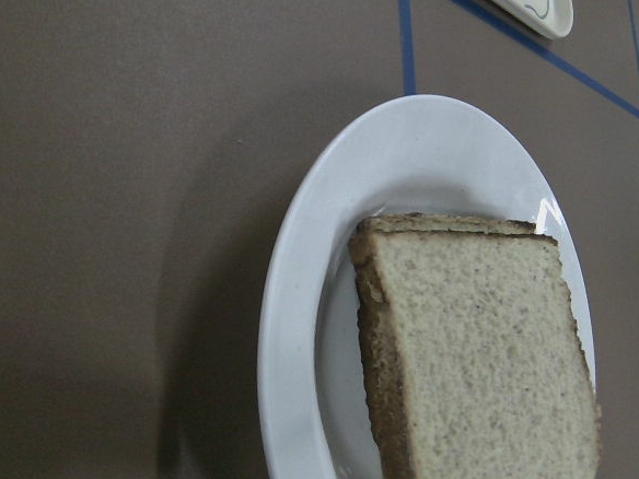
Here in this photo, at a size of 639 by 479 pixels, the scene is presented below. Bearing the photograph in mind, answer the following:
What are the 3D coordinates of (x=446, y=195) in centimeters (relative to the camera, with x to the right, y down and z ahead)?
(5.8, -2.0, 23.2)

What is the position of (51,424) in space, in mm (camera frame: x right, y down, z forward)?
(-74, 51, 141)

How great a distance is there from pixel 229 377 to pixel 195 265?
41mm

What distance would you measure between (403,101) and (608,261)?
311 millimetres

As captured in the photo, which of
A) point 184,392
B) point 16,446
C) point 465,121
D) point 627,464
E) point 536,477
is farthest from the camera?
point 627,464

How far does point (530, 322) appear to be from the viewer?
21.5 cm

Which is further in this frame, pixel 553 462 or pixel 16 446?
pixel 553 462

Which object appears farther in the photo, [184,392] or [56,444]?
[184,392]

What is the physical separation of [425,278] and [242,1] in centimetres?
13.1

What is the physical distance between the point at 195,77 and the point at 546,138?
279 mm

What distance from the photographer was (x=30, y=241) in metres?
0.143

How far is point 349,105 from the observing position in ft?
0.772

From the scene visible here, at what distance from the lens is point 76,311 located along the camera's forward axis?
0.488 ft

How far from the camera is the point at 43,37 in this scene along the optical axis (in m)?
0.153

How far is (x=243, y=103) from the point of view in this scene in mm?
197

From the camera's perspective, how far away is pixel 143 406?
6.21 inches

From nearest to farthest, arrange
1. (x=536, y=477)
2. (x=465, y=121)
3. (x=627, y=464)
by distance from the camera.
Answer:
(x=536, y=477) → (x=465, y=121) → (x=627, y=464)

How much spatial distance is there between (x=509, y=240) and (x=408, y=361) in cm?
7.9

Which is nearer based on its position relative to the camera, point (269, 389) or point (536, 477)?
point (269, 389)

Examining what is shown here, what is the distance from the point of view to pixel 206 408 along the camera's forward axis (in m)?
0.171

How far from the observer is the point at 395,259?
0.185m

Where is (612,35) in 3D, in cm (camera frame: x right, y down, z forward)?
(28.9, -20.2, 49.5)

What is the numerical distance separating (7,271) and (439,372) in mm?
141
